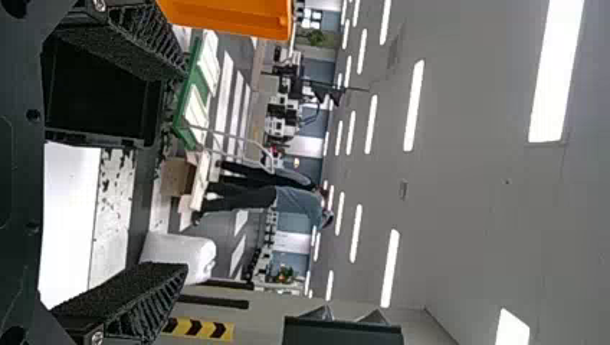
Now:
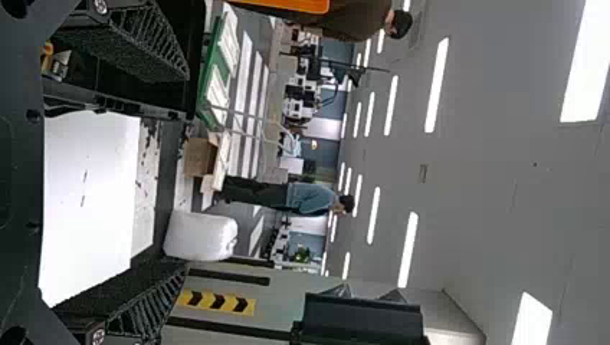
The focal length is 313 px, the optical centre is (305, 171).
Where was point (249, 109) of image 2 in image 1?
[230, 129]
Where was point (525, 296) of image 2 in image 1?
[504, 313]
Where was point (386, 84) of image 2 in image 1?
[366, 103]
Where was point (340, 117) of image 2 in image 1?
[322, 135]
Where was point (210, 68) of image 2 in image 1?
[189, 87]
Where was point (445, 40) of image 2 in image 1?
[420, 63]
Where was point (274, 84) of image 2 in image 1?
[255, 103]
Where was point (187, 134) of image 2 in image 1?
[165, 154]
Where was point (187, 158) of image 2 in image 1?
[164, 178]
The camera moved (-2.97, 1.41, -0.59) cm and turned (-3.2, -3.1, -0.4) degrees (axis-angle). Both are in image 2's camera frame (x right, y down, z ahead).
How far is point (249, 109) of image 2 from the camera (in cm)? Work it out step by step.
Match in image 1: (230, 129)
Lens distortion: small
Without the rotation = (230, 129) rotated by (3.2, 3.1, 0.4) degrees = (247, 111)
Parallax in x = 247 - 249 = -2 px, too small to triangulate
Estimated depth ≈ 517.6 cm
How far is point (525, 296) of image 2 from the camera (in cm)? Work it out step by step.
Match in image 1: (504, 313)
Lens distortion: small
Without the rotation = (504, 313) rotated by (3.2, 3.1, 0.4) degrees = (522, 299)
Parallax in x = 522 - 525 = -3 px, too small to triangulate
Estimated depth ≈ 214.7 cm
